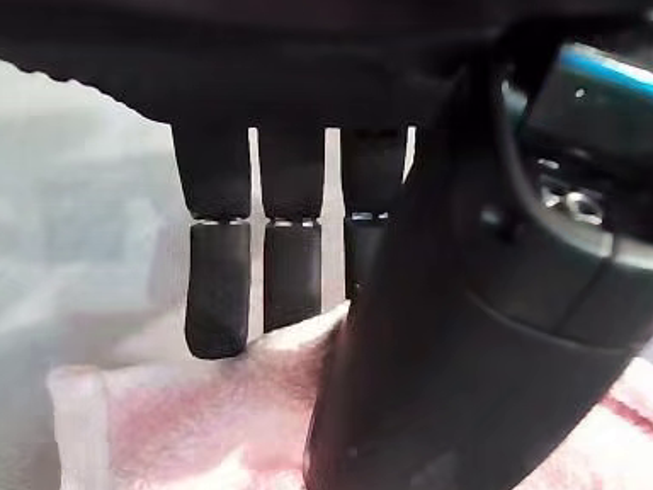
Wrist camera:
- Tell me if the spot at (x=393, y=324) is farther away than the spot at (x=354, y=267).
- No
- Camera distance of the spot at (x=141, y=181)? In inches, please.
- 9.4 inches
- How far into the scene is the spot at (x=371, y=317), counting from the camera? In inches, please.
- 2.8 inches
